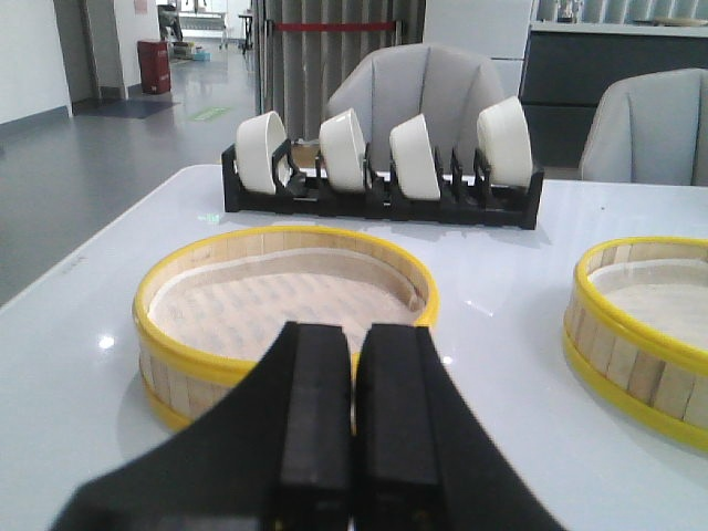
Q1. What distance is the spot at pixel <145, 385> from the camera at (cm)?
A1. The spot at pixel <145, 385> sits about 37.6cm away.

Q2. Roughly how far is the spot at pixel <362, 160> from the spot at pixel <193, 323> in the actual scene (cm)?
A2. Straight line: 38.7cm.

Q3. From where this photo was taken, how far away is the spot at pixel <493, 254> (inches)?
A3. About 24.3in from the camera.

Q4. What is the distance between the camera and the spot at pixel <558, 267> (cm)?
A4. Maybe 59.4cm.

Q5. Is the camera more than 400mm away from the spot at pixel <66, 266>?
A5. yes

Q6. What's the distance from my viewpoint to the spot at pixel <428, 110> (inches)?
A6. 58.9in from the camera.

